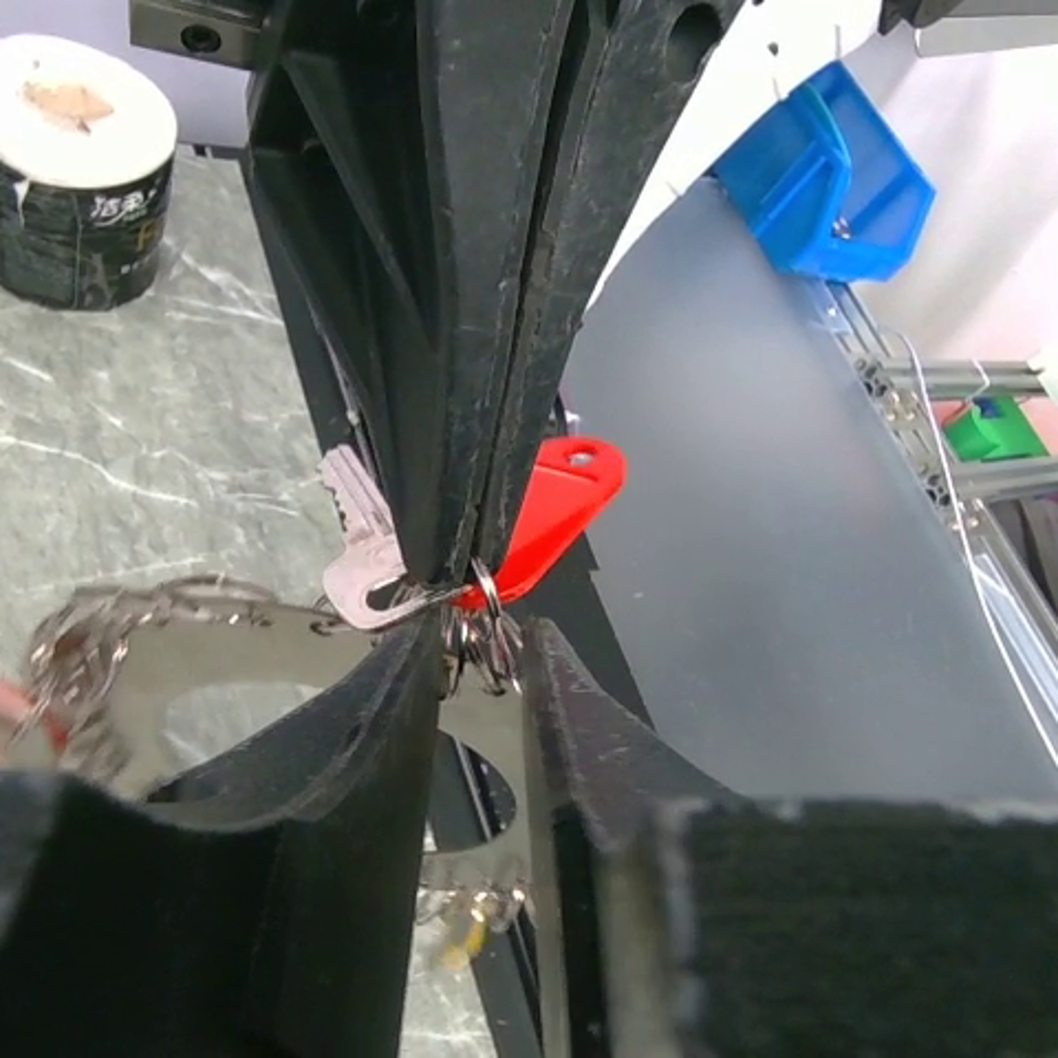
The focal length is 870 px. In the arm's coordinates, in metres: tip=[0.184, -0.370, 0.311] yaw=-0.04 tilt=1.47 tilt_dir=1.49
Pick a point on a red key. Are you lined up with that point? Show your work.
Red key: pixel (549, 503)
Going straight down, the gripper lands at: (242, 914)
Gap right in the image ~ 0.007 m
Gap up in the image ~ 0.021 m
Image right, in the arm's axes = (cos(yaw), sin(yaw)) = (cos(-0.04), sin(-0.04)) = (0.999, -0.040)
Image up, in the arm's axes = (-sin(yaw), cos(yaw)) = (0.040, 0.999)
Move = gap right * image right + gap up * image up = 0.007 * (0.999, -0.040) + 0.021 * (0.040, 0.999) = (0.008, 0.021) m
Goal = tip + move = (0.184, -0.370) + (0.008, 0.021) = (0.192, -0.349) m
Distance to move = sqrt(0.008**2 + 0.021**2) = 0.022 m
Lined up (within 0.02 m)? 0.022 >= 0.02, so no
